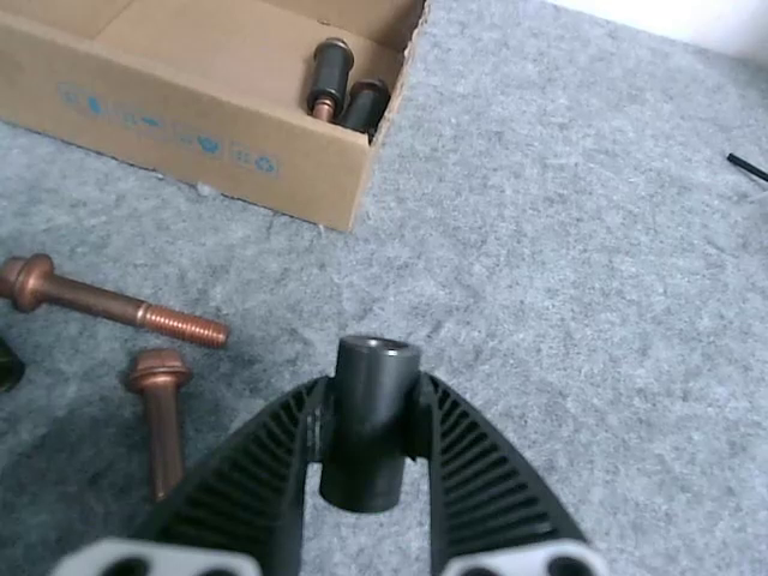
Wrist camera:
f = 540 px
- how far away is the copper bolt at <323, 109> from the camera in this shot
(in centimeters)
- ~25.7 cm
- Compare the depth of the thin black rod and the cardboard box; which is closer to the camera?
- the cardboard box
